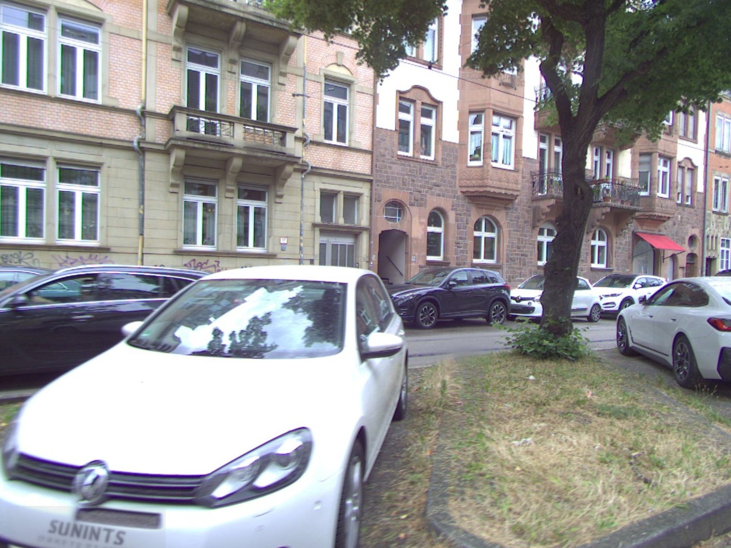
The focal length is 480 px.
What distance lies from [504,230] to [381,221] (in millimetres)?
6390

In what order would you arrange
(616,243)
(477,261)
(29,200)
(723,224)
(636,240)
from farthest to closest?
1. (723,224)
2. (636,240)
3. (616,243)
4. (477,261)
5. (29,200)

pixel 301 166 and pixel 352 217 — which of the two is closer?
pixel 301 166

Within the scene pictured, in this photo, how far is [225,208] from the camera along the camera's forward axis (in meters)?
14.3

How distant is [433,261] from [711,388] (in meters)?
13.0

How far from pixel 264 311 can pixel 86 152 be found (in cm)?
1089

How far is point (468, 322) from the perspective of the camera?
1391 centimetres

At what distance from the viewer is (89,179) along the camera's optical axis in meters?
12.9

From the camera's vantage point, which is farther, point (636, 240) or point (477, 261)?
point (636, 240)

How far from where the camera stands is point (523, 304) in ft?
50.8

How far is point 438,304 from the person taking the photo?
13.3 m

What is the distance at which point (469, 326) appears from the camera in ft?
42.1

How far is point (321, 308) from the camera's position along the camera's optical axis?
13.2 ft

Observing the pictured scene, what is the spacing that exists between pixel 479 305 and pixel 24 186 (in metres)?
12.7

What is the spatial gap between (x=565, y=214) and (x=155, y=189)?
420 inches

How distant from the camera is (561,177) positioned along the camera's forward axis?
7.65 m

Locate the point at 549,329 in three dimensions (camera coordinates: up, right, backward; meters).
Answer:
(-0.83, 2.84, -7.64)

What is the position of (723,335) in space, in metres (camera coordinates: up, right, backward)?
(-0.70, 4.19, -5.90)

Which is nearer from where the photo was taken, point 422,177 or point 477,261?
point 422,177

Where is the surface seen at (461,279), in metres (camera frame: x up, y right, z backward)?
(-0.14, 2.78, -14.29)

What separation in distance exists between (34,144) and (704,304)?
1419 centimetres

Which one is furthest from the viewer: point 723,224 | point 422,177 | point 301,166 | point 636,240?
point 723,224

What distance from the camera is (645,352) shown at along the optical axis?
8.18m
